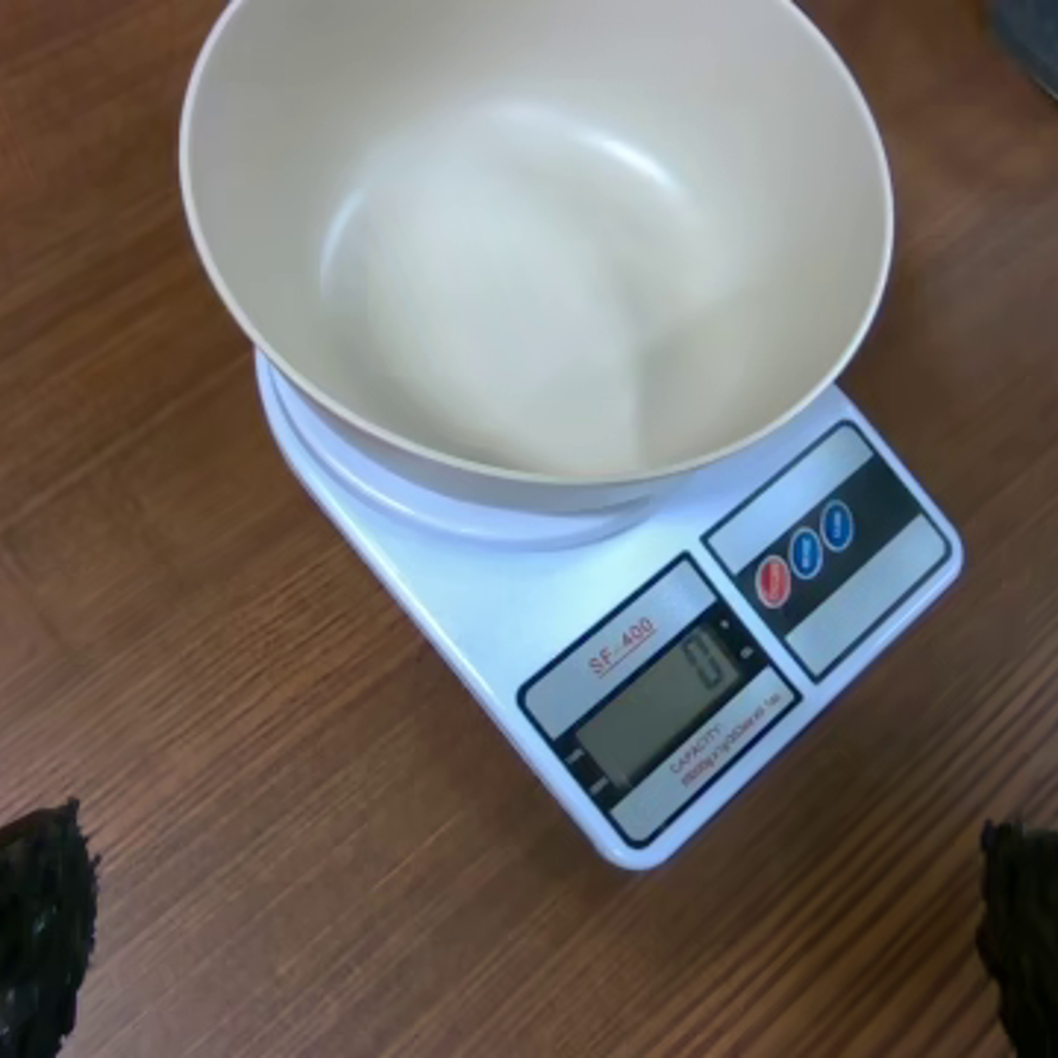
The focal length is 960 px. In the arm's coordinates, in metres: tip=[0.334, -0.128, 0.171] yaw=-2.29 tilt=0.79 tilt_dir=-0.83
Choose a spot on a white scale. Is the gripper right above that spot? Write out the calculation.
White scale: at (656, 630)
Where the gripper would land: (477, 861)
Error right in the picture ~ 0.049 m
Error up in the picture ~ 0.064 m
Picture right, in the arm's axes = (cos(yaw), sin(yaw)) = (cos(-2.29), sin(-2.29)) = (-0.659, -0.752)
Picture up, in the arm's axes = (-sin(yaw), cos(yaw)) = (0.752, -0.659)
Move = error right * picture right + error up * picture up = 0.049 * (-0.659, -0.752) + 0.064 * (0.752, -0.659) = (0.016, -0.079) m
Target = tip + move = (0.334, -0.128) + (0.016, -0.079) = (0.350, -0.207) m
Length of the move = sqrt(0.016**2 + (-0.079)**2) = 0.081 m
Lined up (within 0.02 m)? 0.081 >= 0.02, so no
